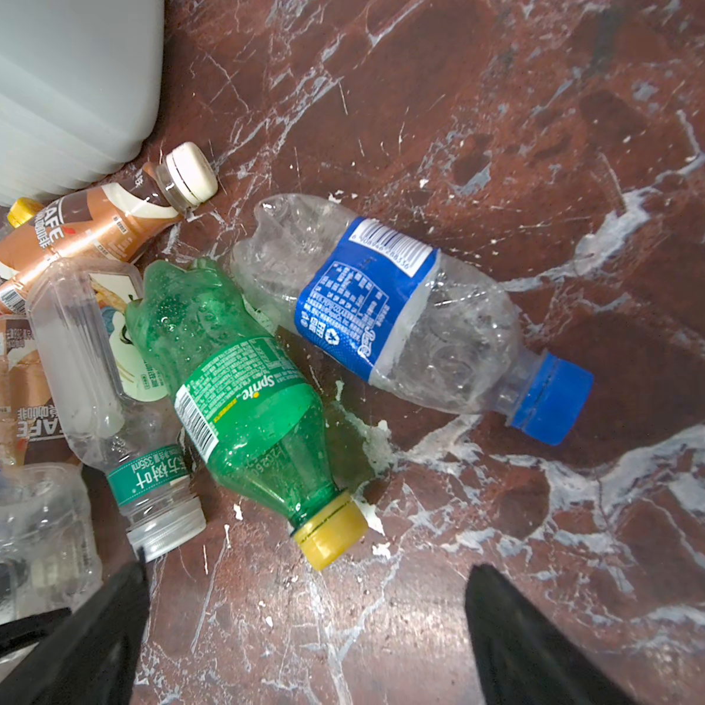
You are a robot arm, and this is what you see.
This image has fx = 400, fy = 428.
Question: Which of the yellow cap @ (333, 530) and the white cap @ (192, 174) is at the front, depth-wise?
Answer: yellow cap

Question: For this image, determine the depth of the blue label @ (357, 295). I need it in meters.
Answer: 0.165

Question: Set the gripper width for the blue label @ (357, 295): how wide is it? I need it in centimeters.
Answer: 3.8

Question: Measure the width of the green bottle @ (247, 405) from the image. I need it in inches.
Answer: 2.2

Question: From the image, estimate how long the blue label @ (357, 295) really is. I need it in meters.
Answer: 0.058

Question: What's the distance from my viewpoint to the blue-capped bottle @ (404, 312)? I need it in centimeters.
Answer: 17.0

